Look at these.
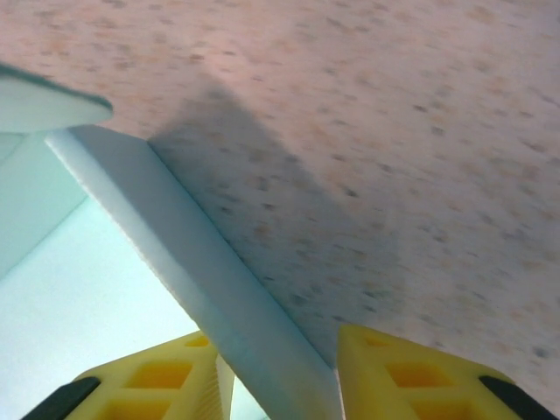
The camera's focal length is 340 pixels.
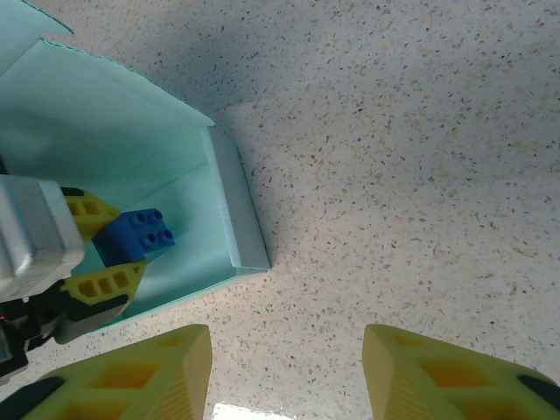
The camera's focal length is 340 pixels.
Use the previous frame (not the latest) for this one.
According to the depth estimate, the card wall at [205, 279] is 8.0 centimeters from the camera.
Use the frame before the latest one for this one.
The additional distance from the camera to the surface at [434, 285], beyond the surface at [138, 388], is 4.8 centimeters.
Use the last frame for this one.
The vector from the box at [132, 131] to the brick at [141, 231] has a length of 6.9 centimeters.
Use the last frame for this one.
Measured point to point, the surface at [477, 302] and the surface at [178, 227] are 21.5 centimeters apart.
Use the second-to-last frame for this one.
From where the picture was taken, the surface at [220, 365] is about 7.5 centimeters away.
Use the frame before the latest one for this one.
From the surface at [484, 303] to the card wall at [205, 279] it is 8.7 centimeters.
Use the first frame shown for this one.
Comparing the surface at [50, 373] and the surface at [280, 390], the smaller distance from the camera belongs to the surface at [280, 390].
